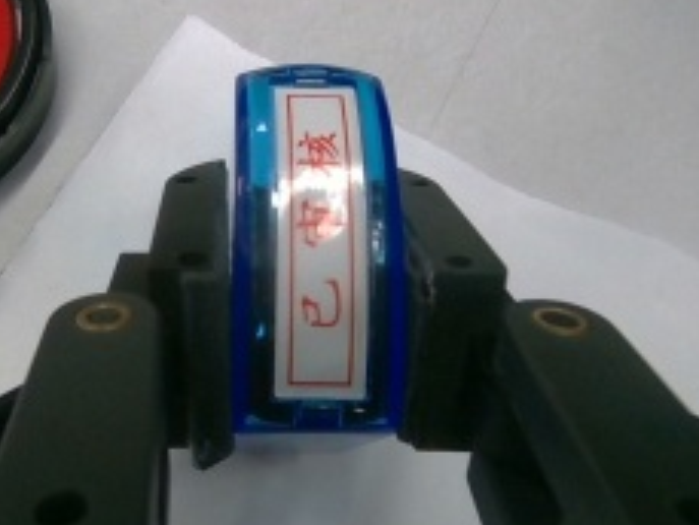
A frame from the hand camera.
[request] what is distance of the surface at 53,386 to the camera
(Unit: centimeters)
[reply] 6.0
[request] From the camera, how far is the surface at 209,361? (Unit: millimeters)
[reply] 80
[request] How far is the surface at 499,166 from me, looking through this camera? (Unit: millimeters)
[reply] 154
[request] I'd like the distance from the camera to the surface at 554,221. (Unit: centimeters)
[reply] 15.3
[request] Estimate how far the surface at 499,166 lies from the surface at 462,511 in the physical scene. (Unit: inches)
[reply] 2.9
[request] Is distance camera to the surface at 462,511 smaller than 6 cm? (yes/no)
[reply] no
